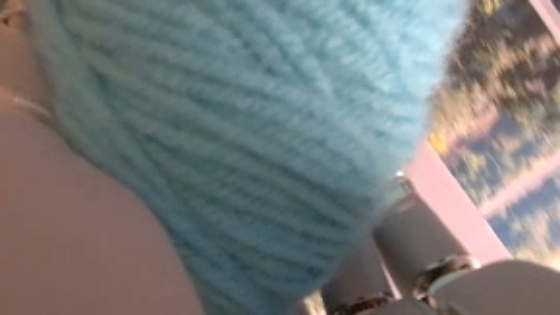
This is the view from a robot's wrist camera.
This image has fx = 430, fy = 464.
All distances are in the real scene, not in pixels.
What's the straight distance from pixel (559, 140) over to pixel (447, 188)? About 10 cm.
i need the depth for pixel (559, 140) About 43 cm.
Distance from pixel (470, 176) to pixel (524, 85)? About 8 cm.
How far from the camera would you say pixel (524, 85) is? About 42 cm.
Where along the depth axis is pixel (454, 230), counting from the camera? About 45 cm.
How far from the camera would you say pixel (533, 87) is? About 42 cm.
